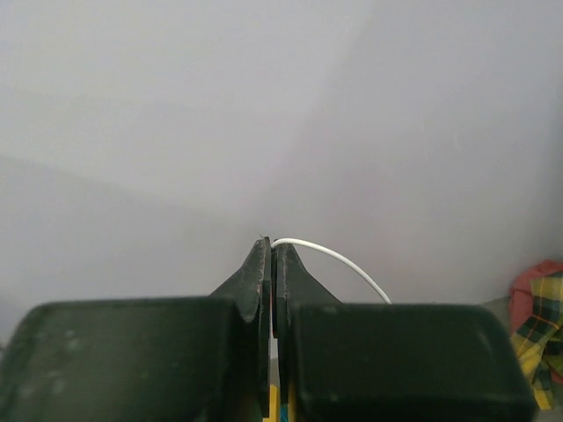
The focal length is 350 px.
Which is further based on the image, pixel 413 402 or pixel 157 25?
pixel 157 25

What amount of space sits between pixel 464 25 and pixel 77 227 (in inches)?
26.46

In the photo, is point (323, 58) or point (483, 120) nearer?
point (323, 58)

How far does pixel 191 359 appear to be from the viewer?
31mm

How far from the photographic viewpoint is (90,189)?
22.00 inches

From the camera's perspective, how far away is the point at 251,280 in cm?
9.8

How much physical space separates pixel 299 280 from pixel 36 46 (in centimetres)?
52.8

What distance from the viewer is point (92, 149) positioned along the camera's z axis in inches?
20.55

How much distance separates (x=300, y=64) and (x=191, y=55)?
0.146m

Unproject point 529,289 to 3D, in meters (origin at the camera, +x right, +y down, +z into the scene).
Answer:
(0.472, 0.152, 0.653)

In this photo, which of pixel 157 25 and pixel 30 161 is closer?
pixel 157 25

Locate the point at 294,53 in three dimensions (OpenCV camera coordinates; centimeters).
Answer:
(1.5, -21.0, 45.8)

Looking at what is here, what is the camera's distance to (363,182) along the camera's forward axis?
1.867 feet

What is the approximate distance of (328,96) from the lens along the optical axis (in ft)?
1.608

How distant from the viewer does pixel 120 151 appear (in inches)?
20.68

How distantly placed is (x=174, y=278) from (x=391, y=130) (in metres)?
0.475

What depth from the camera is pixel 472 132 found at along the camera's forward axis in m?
0.527
